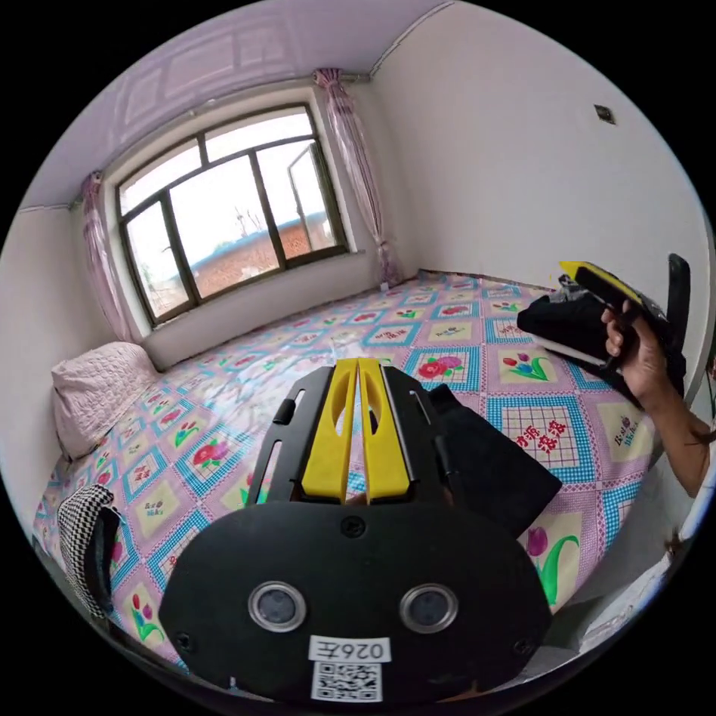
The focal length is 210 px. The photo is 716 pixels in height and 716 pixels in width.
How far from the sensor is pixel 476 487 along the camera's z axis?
0.257m

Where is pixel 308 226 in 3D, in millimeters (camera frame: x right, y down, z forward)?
(-428, -1130, 1596)

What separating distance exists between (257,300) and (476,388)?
5.351 ft

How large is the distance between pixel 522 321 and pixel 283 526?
68.8 centimetres

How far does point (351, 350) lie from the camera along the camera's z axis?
0.832m

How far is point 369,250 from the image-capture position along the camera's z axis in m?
1.634

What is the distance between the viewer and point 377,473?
0.213ft

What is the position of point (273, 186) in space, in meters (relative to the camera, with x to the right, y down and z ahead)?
(-0.721, -1.441, 1.365)

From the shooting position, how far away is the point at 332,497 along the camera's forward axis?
0.059 meters

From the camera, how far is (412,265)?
68.64 inches

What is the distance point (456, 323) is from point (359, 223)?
49.25 inches

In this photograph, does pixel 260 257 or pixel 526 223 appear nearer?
pixel 526 223

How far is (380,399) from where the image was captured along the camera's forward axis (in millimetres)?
96

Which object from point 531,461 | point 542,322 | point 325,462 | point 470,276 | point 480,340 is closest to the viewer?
point 325,462

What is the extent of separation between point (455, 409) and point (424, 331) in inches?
18.51

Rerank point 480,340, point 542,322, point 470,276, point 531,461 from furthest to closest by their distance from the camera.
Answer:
point 470,276
point 480,340
point 542,322
point 531,461

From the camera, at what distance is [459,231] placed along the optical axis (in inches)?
47.13

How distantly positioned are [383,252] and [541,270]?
114.0 centimetres

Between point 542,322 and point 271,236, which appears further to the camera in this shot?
point 271,236

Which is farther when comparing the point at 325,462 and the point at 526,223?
the point at 526,223

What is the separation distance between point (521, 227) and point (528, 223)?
0.164ft

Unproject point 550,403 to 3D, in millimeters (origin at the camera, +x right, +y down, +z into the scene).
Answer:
(430, 99, 347)

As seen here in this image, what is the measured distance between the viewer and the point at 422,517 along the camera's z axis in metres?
0.045
